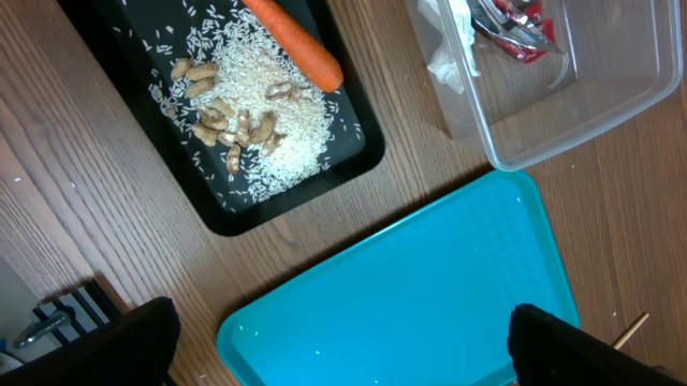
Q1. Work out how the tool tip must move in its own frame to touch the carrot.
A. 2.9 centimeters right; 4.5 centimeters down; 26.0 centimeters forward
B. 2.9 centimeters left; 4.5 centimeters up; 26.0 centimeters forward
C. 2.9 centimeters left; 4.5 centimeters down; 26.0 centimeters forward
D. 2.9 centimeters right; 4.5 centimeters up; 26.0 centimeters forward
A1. B

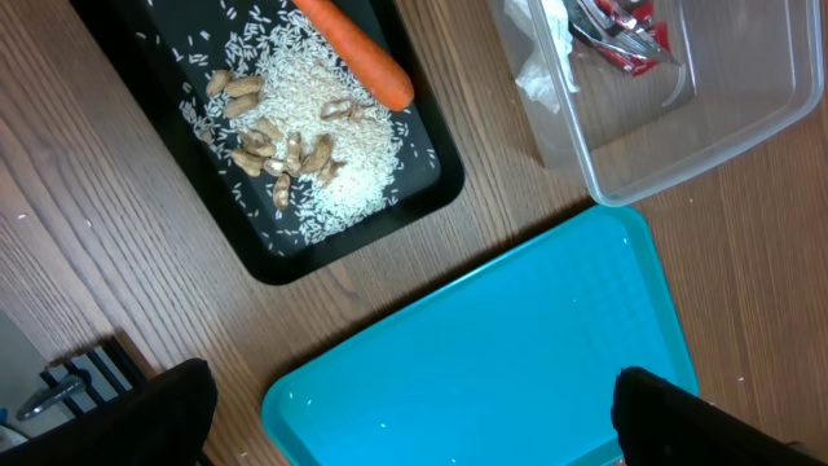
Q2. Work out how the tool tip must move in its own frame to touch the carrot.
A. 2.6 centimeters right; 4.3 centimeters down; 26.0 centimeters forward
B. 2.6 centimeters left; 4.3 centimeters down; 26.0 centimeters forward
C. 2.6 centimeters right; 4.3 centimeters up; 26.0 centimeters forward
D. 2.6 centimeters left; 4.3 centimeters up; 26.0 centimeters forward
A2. D

